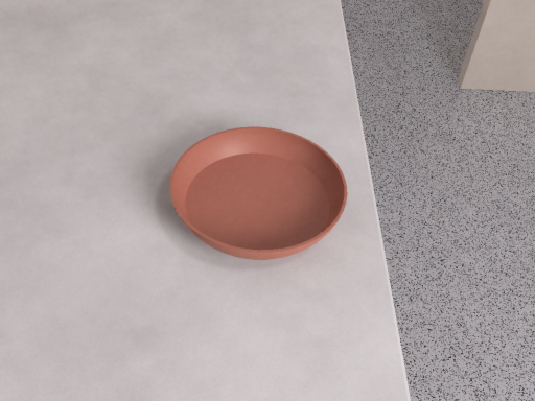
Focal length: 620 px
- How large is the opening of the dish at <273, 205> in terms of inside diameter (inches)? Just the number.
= 4.1
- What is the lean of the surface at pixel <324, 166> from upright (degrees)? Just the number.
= 24
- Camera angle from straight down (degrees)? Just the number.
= 44
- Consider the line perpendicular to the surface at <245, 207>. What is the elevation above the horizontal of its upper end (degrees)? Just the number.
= 90
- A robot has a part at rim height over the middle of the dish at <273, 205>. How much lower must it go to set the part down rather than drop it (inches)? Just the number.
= 0.6
